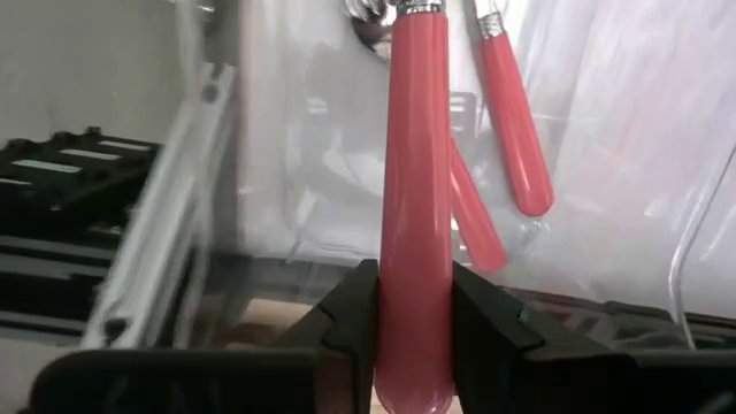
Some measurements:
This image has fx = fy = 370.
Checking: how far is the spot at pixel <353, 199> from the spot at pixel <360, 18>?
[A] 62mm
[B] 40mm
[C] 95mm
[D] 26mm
C
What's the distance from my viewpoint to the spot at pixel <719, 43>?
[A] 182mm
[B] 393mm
A
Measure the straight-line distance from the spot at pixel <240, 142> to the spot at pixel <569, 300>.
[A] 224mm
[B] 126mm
A
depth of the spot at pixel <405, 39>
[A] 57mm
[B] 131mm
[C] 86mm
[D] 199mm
C
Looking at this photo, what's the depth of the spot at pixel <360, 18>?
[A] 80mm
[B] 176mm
B
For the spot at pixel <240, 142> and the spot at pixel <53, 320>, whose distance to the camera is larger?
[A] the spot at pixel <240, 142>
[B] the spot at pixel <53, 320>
B
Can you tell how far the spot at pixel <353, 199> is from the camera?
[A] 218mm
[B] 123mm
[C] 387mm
A
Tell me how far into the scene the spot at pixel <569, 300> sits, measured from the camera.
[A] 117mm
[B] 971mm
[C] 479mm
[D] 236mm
D
